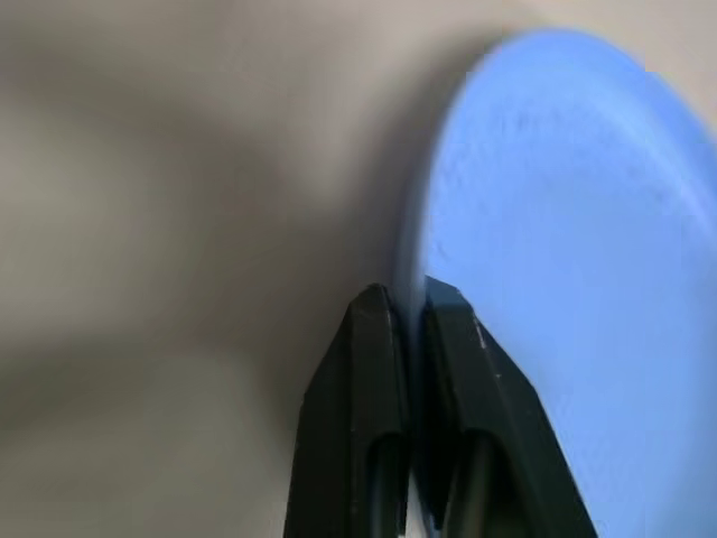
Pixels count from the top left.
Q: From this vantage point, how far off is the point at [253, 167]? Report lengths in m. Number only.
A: 0.100
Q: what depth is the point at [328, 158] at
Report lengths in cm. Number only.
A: 11.2
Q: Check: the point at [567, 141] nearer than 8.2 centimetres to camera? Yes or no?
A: no
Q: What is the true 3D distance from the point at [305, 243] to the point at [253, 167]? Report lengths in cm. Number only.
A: 2.1
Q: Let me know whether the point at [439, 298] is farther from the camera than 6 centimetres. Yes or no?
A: yes
